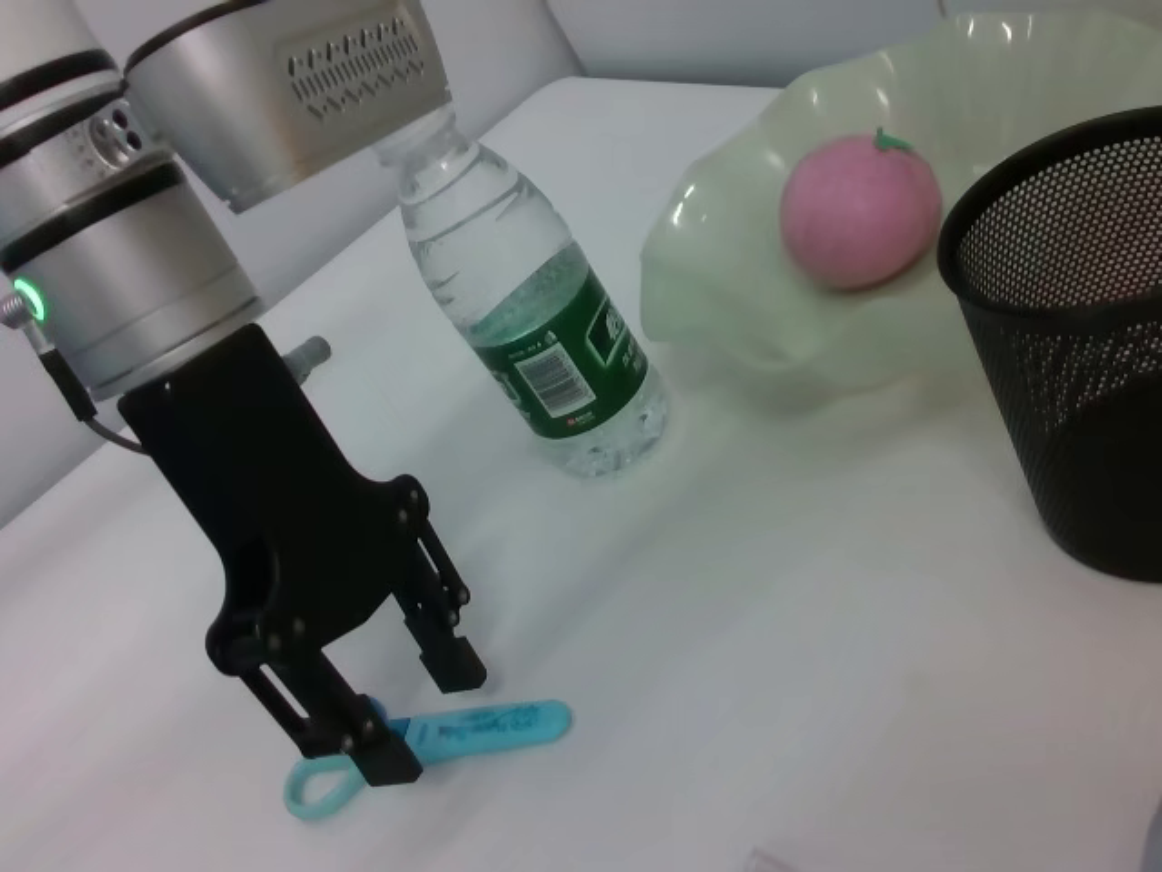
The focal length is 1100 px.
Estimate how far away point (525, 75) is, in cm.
88.8
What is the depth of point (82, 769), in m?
0.51
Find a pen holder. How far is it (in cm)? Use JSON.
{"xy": [1072, 344], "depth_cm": 26.3}
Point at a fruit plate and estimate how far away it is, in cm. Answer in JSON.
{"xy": [725, 309], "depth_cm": 47.7}
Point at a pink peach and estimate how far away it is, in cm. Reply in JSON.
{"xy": [863, 211], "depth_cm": 44.1}
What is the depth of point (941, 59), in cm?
49.2
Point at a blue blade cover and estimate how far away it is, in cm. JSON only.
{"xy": [478, 733], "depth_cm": 39.1}
